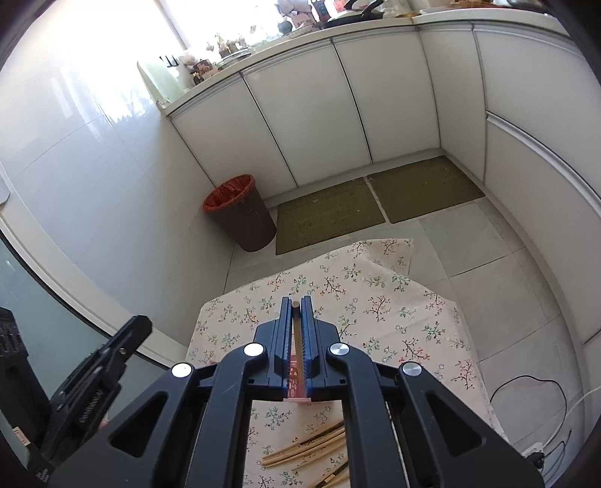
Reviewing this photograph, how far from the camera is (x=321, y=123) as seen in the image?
0.936 metres

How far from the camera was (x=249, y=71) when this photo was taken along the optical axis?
2.449ft

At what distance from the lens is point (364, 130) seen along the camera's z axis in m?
0.951

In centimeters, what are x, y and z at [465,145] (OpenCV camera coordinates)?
(73.1, -44.4, 73.1)

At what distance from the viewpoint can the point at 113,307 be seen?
1.237 ft

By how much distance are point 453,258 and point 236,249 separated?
100.5cm

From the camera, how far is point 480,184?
0.766 metres

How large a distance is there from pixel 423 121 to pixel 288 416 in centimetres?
124.7

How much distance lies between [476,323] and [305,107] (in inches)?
40.99

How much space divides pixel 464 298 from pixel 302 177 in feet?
3.018

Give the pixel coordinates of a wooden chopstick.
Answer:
[296,330]

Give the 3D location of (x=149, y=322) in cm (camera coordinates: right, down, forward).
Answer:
(-12.2, 6.2, 15.7)

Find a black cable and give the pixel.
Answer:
(526, 376)

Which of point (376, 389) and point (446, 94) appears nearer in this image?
point (376, 389)

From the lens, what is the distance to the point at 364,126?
37.01 inches

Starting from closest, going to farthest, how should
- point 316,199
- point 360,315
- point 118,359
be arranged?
point 118,359 → point 360,315 → point 316,199

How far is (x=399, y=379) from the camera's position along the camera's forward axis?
66 mm

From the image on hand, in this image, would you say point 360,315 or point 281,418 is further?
point 360,315

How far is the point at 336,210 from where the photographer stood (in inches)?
42.55
